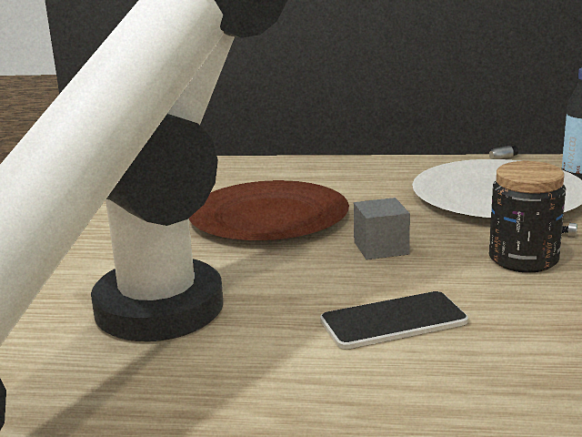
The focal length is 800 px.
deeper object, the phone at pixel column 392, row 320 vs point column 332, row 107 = point column 332, row 107
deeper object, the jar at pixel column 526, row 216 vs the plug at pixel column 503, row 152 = plug
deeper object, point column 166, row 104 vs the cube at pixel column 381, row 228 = cube at pixel column 381, row 228
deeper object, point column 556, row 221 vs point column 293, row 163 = point column 293, row 163
